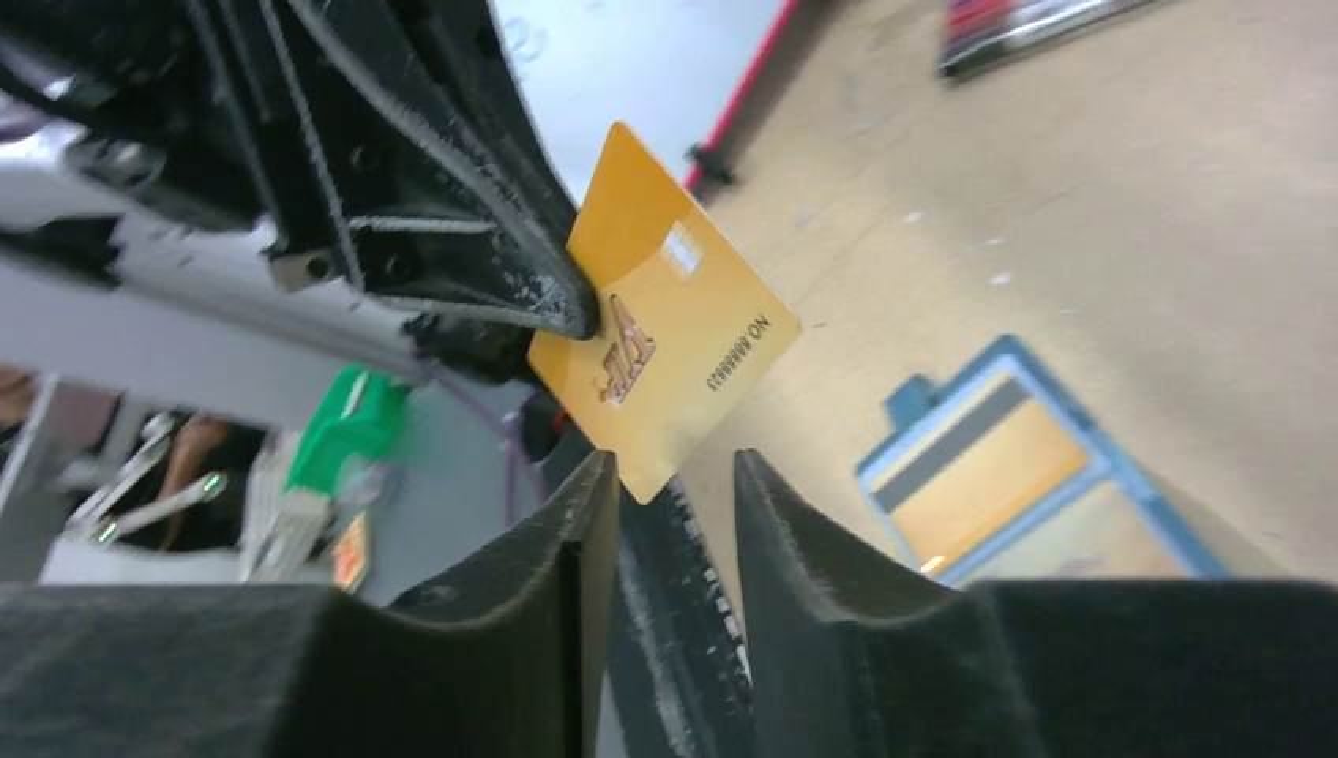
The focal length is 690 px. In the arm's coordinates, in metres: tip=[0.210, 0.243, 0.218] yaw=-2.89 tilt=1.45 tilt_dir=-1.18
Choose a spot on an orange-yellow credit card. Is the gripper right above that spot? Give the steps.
Orange-yellow credit card: pixel (647, 382)
Where the gripper would land: (687, 465)
Offset right in the image ~ -0.002 m
Offset up in the image ~ 0.017 m
Image right, in the arm's axes = (cos(yaw), sin(yaw)) = (cos(-2.89), sin(-2.89)) = (-0.969, -0.249)
Image up, in the arm's axes = (-sin(yaw), cos(yaw)) = (0.249, -0.969)
Move = offset right * image right + offset up * image up = -0.002 * (-0.969, -0.249) + 0.017 * (0.249, -0.969) = (0.006, -0.016) m
Target = tip + move = (0.210, 0.243) + (0.006, -0.016) = (0.216, 0.227) m
Distance to move = sqrt(0.006**2 + (-0.016)**2) = 0.017 m
Lined up (within 0.02 m)? 0.017 < 0.02, so yes
